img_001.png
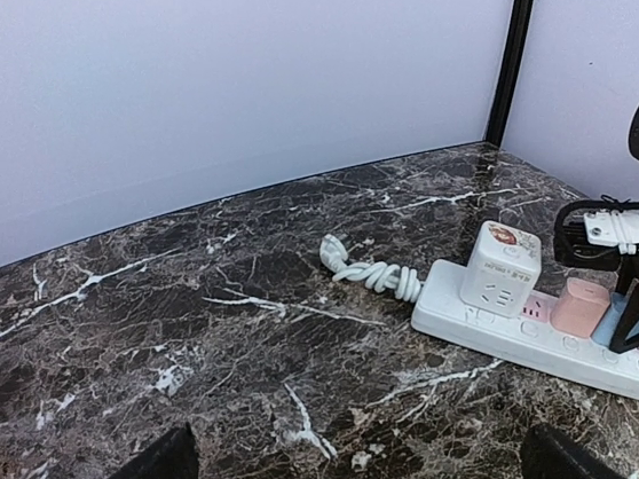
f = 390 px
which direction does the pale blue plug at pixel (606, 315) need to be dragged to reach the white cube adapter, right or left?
Left.
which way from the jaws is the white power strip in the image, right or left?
Right.
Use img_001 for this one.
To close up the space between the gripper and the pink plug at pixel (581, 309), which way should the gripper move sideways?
Right.
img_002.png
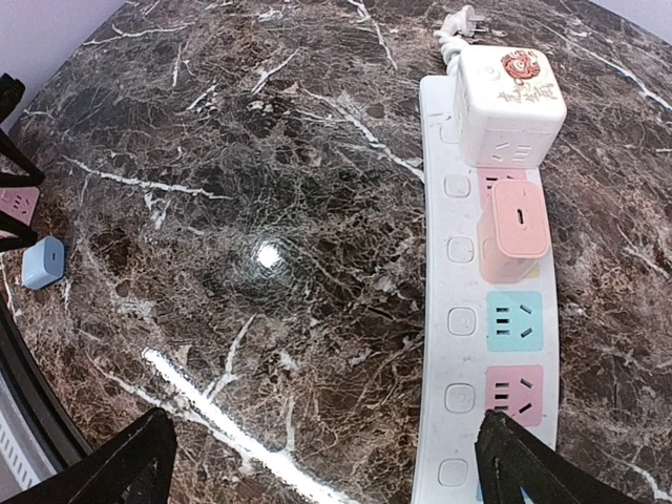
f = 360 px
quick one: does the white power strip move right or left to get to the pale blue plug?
Left.
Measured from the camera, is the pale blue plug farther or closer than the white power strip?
Farther.
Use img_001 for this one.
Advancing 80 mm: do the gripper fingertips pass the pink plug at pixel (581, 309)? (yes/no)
No.
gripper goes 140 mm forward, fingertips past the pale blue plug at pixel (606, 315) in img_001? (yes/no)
No.
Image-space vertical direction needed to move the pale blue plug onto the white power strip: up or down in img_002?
Down.
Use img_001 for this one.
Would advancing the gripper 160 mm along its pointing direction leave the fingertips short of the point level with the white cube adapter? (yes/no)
Yes.
